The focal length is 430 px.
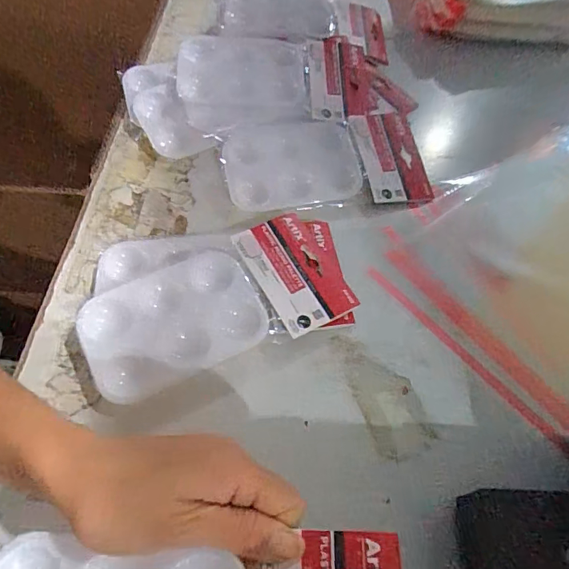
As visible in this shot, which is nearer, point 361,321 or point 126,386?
point 126,386

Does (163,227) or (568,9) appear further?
(568,9)

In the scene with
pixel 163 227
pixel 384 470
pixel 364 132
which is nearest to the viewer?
pixel 384 470

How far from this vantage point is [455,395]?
12.50 inches

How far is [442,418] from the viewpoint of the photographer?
1.004ft

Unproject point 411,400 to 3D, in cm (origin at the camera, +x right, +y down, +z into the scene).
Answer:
(9.1, 8.3, 31.2)

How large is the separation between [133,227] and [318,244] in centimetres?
16.4

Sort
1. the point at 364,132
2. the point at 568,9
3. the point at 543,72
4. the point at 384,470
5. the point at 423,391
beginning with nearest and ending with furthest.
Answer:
the point at 384,470, the point at 423,391, the point at 364,132, the point at 568,9, the point at 543,72

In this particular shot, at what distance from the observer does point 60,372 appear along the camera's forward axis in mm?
310

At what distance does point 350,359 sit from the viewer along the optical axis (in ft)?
1.06

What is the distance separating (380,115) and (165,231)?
24.4 centimetres

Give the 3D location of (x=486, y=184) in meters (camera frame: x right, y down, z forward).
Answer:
(0.196, -0.097, 0.420)

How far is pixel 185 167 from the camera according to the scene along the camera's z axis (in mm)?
415

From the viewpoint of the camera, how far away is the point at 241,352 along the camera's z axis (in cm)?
30.6

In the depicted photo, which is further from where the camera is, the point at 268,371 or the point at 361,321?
the point at 361,321

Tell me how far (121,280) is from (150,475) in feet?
0.58

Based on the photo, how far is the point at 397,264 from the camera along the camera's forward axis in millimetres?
376

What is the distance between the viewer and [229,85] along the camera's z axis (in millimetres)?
411

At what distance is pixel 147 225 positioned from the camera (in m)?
0.39

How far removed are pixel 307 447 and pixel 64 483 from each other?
0.15 metres

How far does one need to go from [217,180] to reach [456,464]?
29.9cm

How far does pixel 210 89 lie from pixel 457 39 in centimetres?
32.9

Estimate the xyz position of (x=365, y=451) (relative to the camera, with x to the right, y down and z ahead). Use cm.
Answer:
(5.5, 11.3, 29.3)
